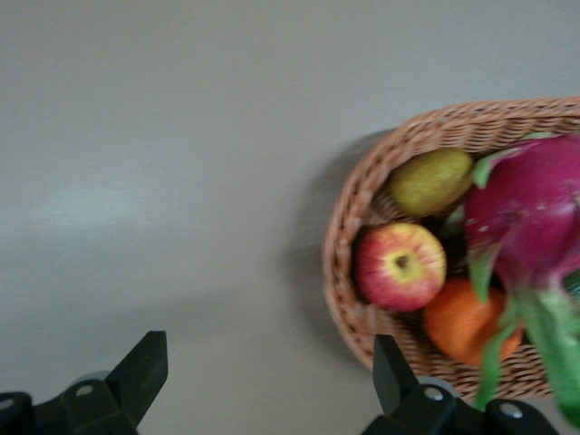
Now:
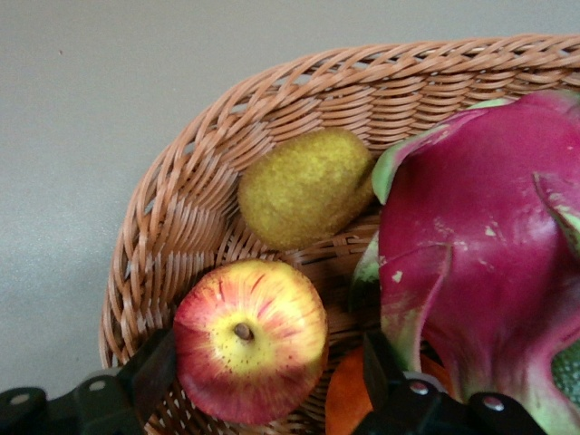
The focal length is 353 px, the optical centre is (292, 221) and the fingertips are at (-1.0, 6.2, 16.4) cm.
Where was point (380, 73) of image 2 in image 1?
[486, 119]
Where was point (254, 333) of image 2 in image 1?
[409, 262]
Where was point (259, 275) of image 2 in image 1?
[412, 231]
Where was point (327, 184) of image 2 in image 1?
[452, 180]
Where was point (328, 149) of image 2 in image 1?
[454, 161]
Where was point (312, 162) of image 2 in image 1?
[445, 168]
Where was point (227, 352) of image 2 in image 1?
[394, 271]
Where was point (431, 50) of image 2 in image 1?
[517, 104]
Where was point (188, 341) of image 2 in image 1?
[373, 265]
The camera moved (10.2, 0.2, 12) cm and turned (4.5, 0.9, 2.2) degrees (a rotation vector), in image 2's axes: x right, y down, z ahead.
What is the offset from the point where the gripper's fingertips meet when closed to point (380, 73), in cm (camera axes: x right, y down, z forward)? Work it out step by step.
Same point in image 1: (486, 119)
Lens distortion: small
Without the rotation = (486, 119) rotated by (-4.5, -0.9, -2.2) degrees = (472, 142)
Parallax in x = 472 - 380 = 92 px
Pixels from centre = 472 - 292 = 180 px
Depth = (focal length * move right - pixels from centre * move ahead) / parallax = (353 * 10.2 - 180 * 12) / 92 = (3600.6 - 2160) / 92 = 1440.6 / 92 = 15.7 cm
Right of the camera = (x - centre x) * depth / focal length = (380 - 292) * 15.7 / 353 = 3.9 cm
Down from the camera = (y - centre y) * depth / focal length = (73 - 221) * 15.7 / 353 = -6.6 cm
Offset = (right, down, depth) - fingertips = (3.9, -6.6, 15.7) - (-1.0, 6.2, 16.4) = (4.9, -12.8, -0.7) cm
Would the fingertips close on that exact spot? no
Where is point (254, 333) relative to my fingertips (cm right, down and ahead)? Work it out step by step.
Same point in image 1: (409, 262)
Lens distortion: small
Without the rotation = (409, 262) rotated by (-4.5, -0.9, -2.2) degrees = (406, 286)
Parallax in x = 406 - 254 = 152 px
Pixels from centre = 406 - 292 = 114 px
Depth = (focal length * move right - pixels from centre * move ahead) / parallax = (353 * 10.2 - 114 * 12) / 152 = (3600.6 - 1368) / 152 = 2232.6 / 152 = 14.7 cm
Right of the camera = (x - centre x) * depth / focal length = (254 - 292) * 14.7 / 353 = -1.6 cm
Down from the camera = (y - centre y) * depth / focal length = (333 - 221) * 14.7 / 353 = 4.7 cm
Offset = (right, down, depth) - fingertips = (-1.6, 4.7, 14.7) - (-1.0, 6.2, 16.4) = (-0.6, -1.5, -1.7) cm
Would the fingertips close on that exact spot? maybe
